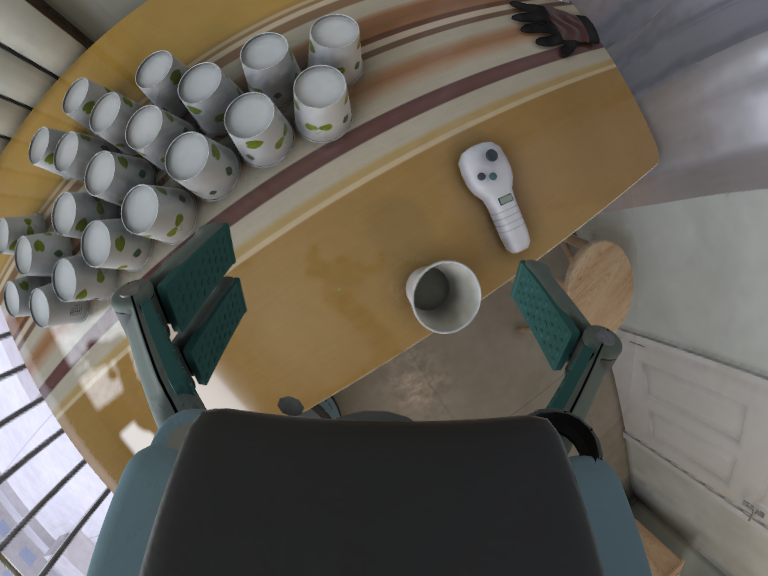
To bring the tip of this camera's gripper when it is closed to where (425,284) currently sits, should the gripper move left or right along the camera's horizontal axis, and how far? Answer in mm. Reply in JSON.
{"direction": "right", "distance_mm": 52}

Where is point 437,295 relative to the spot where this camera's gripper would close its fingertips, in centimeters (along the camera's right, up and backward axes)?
(6.7, -1.6, -25.1)

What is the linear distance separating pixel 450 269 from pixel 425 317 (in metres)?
0.059

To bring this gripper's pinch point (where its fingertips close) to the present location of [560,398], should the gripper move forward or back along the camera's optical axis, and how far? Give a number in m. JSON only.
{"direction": "back", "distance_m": 0.064}

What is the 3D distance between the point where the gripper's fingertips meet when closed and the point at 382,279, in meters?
0.247

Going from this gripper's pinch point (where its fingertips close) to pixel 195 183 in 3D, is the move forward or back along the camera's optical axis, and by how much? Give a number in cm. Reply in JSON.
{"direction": "forward", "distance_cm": 14.4}

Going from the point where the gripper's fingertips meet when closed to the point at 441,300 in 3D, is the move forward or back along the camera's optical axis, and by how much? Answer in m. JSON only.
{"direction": "forward", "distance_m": 0.252}

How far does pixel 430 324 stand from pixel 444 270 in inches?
2.94

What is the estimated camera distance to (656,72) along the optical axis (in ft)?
1.255

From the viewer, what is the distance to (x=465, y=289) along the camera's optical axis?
0.343m

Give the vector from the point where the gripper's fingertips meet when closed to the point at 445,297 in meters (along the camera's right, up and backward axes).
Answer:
(0.077, -0.018, -0.253)

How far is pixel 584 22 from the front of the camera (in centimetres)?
35.2

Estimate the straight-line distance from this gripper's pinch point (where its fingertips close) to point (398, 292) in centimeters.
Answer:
25.2

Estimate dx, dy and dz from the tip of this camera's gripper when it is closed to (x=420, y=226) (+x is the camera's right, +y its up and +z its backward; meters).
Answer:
(0.046, 0.067, -0.245)

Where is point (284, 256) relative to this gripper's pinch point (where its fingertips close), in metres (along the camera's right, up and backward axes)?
(-0.112, 0.030, -0.228)

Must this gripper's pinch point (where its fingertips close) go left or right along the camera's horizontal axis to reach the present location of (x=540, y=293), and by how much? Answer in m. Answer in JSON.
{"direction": "right", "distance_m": 0.062}

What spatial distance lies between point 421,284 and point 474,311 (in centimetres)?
8.2

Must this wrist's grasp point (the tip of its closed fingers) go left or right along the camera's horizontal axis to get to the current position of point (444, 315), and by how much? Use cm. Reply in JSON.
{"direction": "right", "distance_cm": 7.1}

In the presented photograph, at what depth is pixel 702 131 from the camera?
0.318 m

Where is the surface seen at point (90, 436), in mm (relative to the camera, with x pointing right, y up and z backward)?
(-499, -252, -345)
